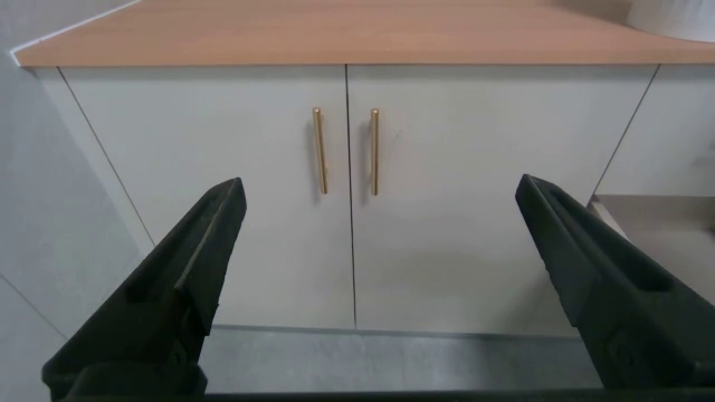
(1) Looking at this photo, what's the depth of pixel [403, 106]?
Solution: Somewhere near 17.3 inches.
(2) i need the depth for pixel [380, 68]
Solution: About 16.1 inches from the camera.
(3) I want to know how far pixel [396, 105] is from the camera.
Solution: I'd say 17.3 inches.
(4) Between pixel [151, 154] and pixel [375, 83], which is at greater depth?
Solution: pixel [151, 154]
(5) What is the distance between the camera and pixel [26, 332]?
Solution: Its depth is about 17.5 inches.
(6) What's the z-distance of pixel [459, 254] from the camera?
Solution: Estimated at 24.2 inches.
(7) How far apart, point to point, are pixel [375, 83] and pixel [26, 332]?
Solution: That's roughly 20.3 inches.
(8) Give an estimate of the distance between pixel [403, 106] and pixel [396, 105].
Solution: Around 0.4 inches, point to point.
